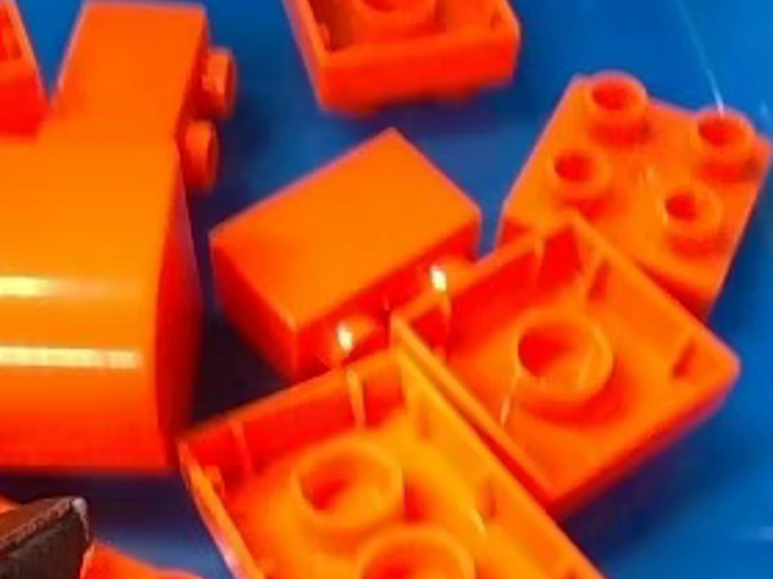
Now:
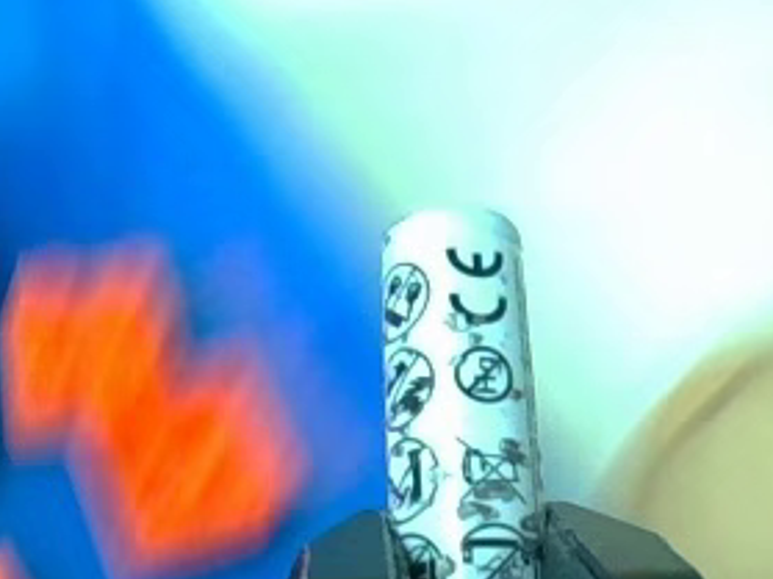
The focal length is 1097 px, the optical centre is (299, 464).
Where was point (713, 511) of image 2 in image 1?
out of view
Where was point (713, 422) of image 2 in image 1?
out of view
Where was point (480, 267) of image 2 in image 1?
out of view
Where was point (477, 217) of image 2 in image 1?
out of view
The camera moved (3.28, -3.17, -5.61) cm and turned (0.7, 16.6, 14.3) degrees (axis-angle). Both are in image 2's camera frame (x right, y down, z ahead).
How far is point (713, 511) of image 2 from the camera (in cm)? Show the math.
Match in image 1: out of view, so can't triangulate
Estimated depth ~ 23.3 cm
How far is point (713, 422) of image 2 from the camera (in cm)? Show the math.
Match in image 1: out of view, so can't triangulate
Estimated depth ~ 24.7 cm
